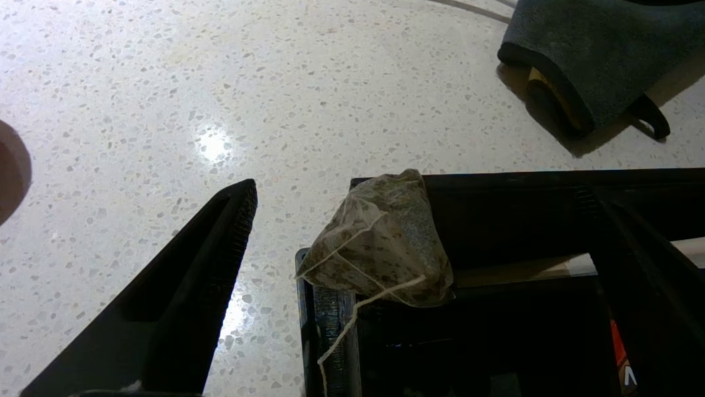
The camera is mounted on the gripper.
1. Point (101, 97) is how far from the camera? (in cm)
I'd estimate 25.5 cm.
2. I need to know which of point (55, 67) and the tea bag at (382, 243) is farther from the camera.
Point (55, 67) is deeper.
3. If you stretched a string from point (151, 363) straight to the tea bag at (382, 243), how long would it be? (in cm)
They're about 5.6 cm apart.
